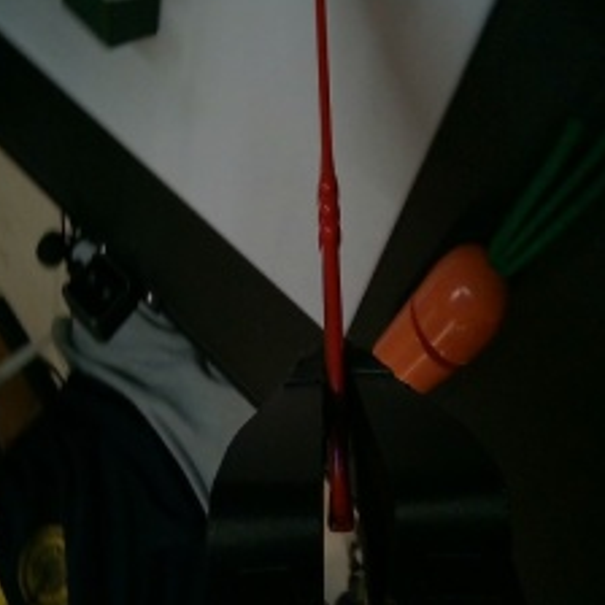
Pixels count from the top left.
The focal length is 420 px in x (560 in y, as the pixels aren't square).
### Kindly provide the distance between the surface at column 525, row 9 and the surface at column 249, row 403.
approximately 243 millimetres

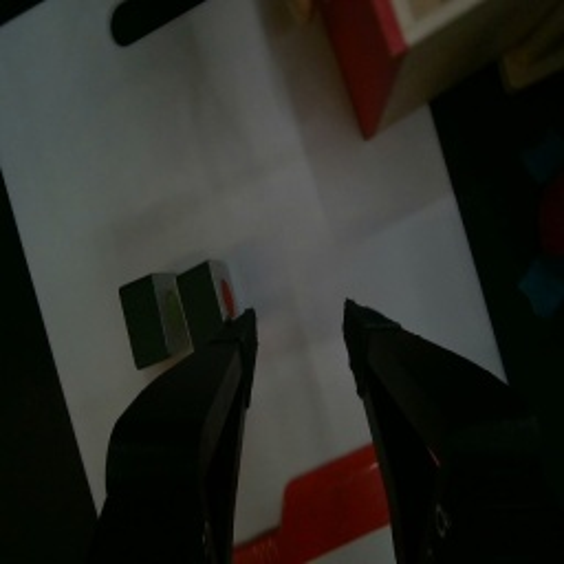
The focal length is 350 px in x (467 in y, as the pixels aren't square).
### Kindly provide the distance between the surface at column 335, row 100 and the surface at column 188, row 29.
approximately 88 millimetres

